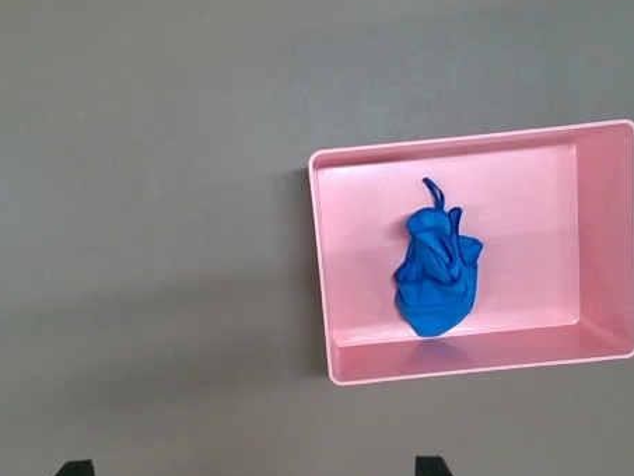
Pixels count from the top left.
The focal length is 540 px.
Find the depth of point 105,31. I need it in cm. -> 60 cm
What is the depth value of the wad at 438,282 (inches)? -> 23 in
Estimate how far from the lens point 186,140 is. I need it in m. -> 0.61 m
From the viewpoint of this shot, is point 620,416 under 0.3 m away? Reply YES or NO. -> NO
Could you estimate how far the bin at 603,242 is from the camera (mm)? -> 592 mm
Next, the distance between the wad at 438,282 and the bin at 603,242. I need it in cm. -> 18 cm
